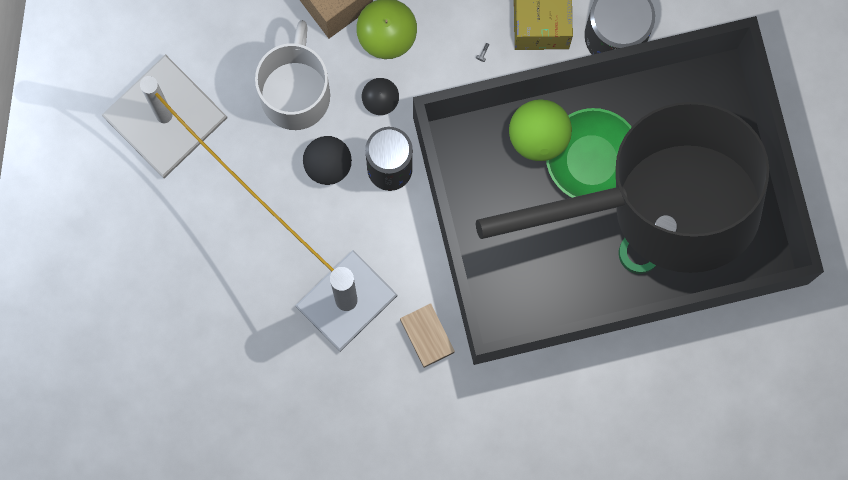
The z-distance from the camera to the pot at (675, 180) is 3.03 m.
The image puts the ball at (327, 160) at a depth of 3.03 m.
The camera sees the mug at (293, 84) at a depth of 3.09 m.
Measured from the camera, the can at (618, 24) is 3.00 m away.
The image puts the spot at pixel (202, 107) at a depth of 3.08 m.
